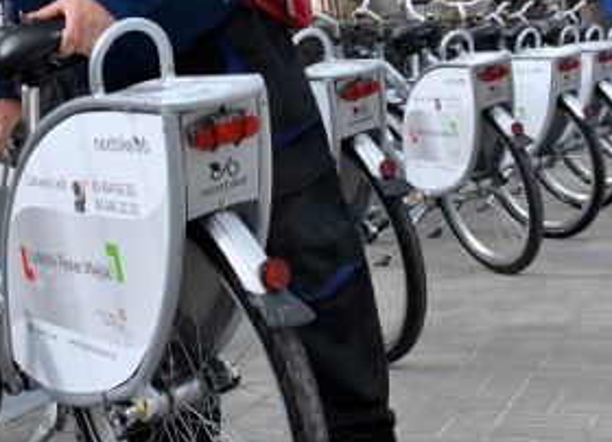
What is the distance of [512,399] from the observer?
174 inches

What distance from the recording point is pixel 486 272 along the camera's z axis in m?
6.70

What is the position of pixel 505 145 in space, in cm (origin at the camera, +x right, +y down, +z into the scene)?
(88, -33, 644)

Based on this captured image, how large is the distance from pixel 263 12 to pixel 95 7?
1.79 feet

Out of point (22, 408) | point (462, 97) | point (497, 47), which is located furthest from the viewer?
point (497, 47)

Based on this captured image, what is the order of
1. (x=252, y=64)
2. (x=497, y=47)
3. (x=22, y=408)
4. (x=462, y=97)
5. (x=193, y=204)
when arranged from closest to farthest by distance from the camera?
(x=193, y=204)
(x=252, y=64)
(x=22, y=408)
(x=462, y=97)
(x=497, y=47)

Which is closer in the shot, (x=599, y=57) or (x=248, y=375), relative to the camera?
(x=248, y=375)

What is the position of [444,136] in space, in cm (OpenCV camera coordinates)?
(61, -37, 645)

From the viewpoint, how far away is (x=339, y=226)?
3.33 meters

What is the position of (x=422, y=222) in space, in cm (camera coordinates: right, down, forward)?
(57, 0, 714)

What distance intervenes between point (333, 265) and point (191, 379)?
16.8 inches

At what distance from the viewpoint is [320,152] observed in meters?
3.32

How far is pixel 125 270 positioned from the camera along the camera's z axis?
282 centimetres

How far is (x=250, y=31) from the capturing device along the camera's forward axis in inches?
128

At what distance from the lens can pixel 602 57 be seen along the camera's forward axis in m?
8.78

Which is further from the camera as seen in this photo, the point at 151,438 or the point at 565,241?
the point at 565,241

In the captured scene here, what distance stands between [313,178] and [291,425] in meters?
0.72

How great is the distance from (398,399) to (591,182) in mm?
3215

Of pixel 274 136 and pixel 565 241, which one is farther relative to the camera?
pixel 565 241

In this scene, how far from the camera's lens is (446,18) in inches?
510

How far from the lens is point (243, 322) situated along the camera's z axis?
2.89 meters

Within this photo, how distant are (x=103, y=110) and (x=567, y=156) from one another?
5.07 metres

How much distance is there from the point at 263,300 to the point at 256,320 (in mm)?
60
